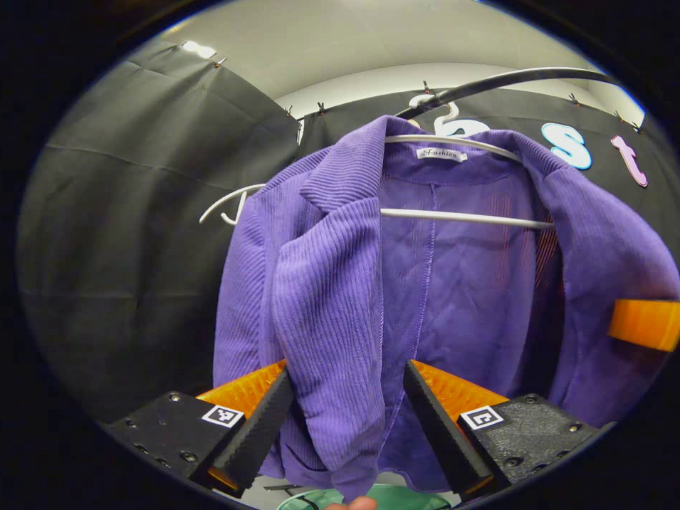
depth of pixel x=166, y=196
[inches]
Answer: 18.4 in
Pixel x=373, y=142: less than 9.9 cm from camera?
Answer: No
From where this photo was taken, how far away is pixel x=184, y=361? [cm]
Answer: 46.8 cm
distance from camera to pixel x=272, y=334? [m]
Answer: 0.139 m
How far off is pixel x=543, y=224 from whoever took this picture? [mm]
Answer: 145 mm
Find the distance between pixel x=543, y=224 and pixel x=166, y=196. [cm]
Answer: 75.2 cm
